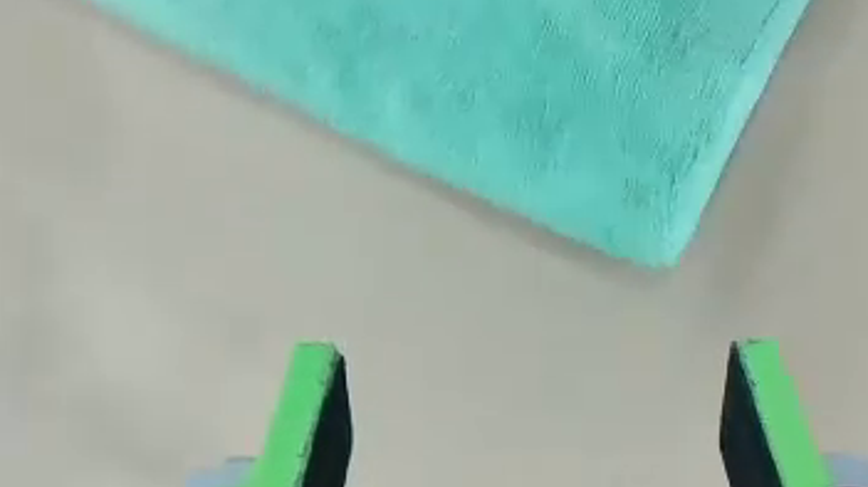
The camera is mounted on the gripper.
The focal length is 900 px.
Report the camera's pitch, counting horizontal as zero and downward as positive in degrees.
70

